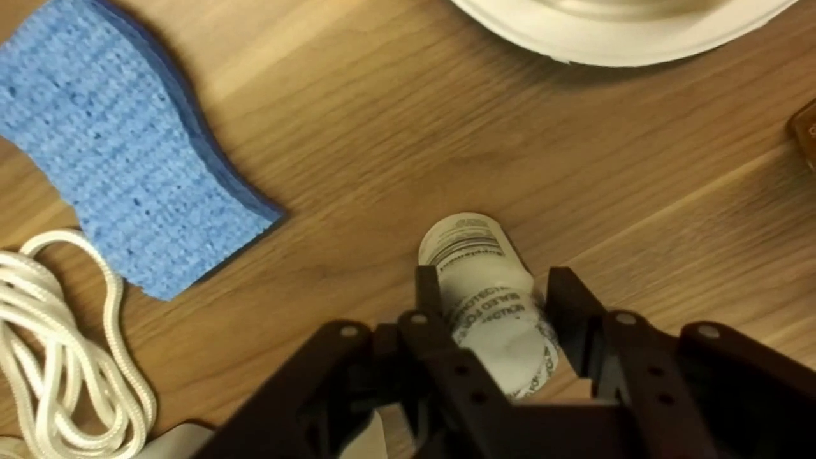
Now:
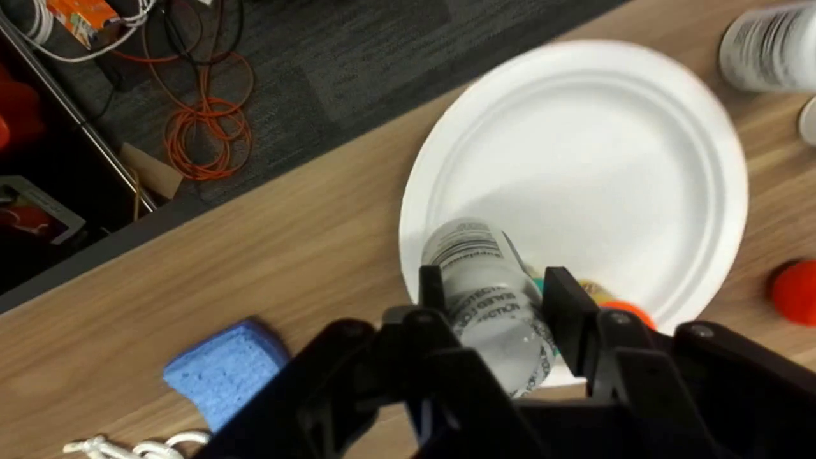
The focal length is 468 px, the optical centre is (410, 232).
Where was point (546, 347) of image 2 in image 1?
moved
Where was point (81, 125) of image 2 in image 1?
hidden
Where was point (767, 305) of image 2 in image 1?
out of view
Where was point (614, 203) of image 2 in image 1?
out of view
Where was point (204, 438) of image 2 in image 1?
[75, 240]
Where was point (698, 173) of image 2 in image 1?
out of view
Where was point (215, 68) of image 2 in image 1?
out of view
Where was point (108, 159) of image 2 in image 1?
hidden
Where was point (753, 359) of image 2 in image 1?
on the gripper
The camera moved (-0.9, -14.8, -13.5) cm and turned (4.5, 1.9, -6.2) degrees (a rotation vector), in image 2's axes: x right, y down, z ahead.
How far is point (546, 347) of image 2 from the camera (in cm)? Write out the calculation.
Match in image 1: it moved, so can't triangulate
Estimated depth ≈ 15.4 cm
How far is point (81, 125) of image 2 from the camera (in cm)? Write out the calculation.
Match in image 1: hidden, so can't triangulate
Estimated depth ≈ 120.7 cm
